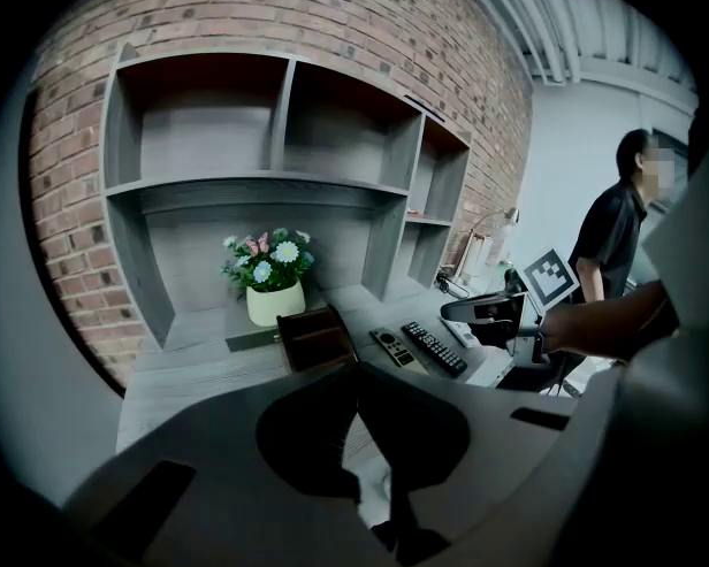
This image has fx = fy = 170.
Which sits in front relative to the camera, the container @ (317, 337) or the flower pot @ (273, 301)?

the container

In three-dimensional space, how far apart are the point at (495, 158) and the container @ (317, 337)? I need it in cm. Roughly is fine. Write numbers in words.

one hundred thirty-two centimetres

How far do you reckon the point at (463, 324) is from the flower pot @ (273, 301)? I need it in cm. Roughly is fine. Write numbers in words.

fifty-two centimetres

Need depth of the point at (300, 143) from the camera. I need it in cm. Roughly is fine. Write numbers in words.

thirty-three centimetres

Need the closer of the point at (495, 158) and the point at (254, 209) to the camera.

the point at (254, 209)

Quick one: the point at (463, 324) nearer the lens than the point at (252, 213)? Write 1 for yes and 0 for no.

0

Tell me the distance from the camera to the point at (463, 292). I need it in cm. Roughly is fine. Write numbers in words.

sixty-six centimetres

